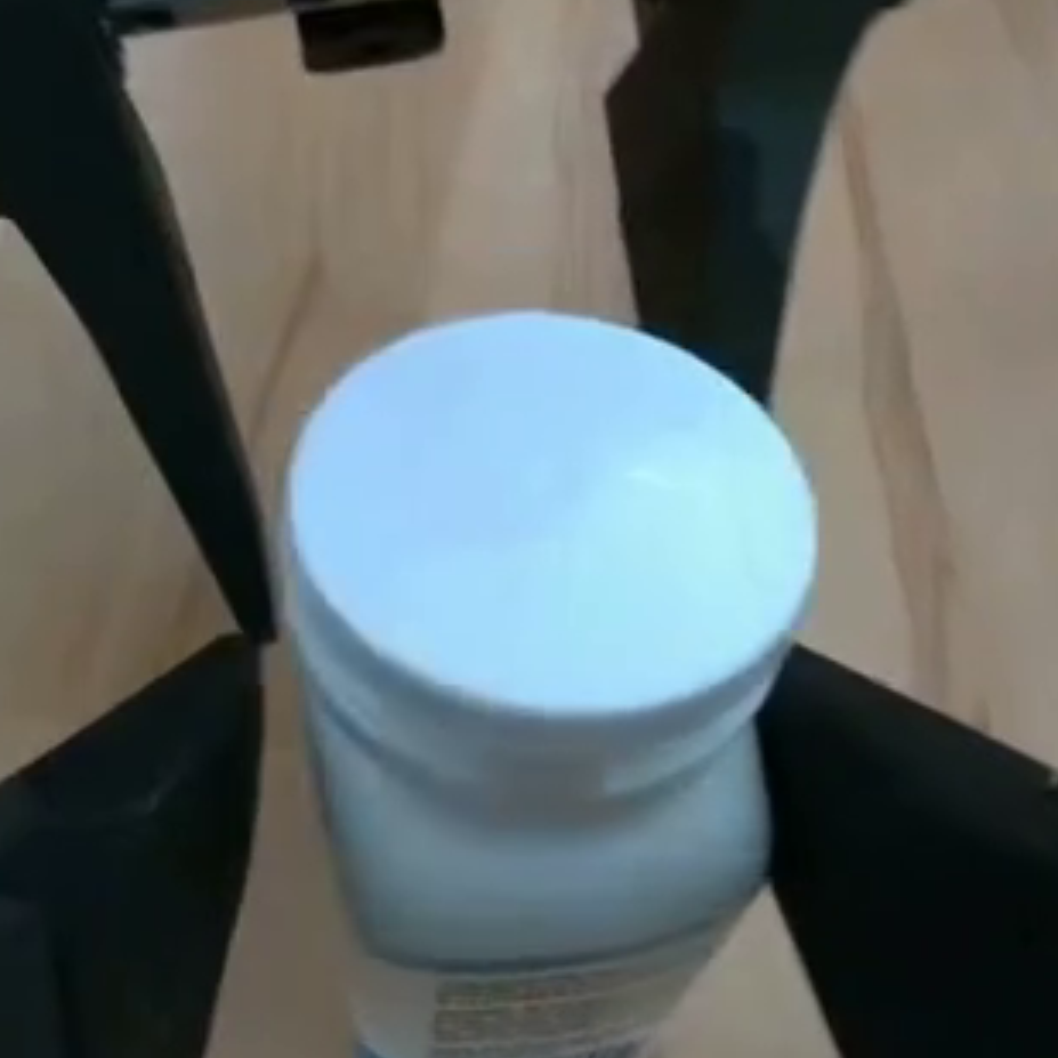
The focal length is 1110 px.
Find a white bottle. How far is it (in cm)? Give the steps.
Position in the image: (552, 563)
Edges: (309, 703), (758, 703)
Span in pixels = 758 - 309 = 449 px
True span ≈ 3.3 cm
Depth = focal length * true span / span in pixels = 1110 * 3.3 / 449 = 8.2 cm
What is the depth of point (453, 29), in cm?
30.1
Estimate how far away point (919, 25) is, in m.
0.305
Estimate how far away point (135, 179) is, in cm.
12.2
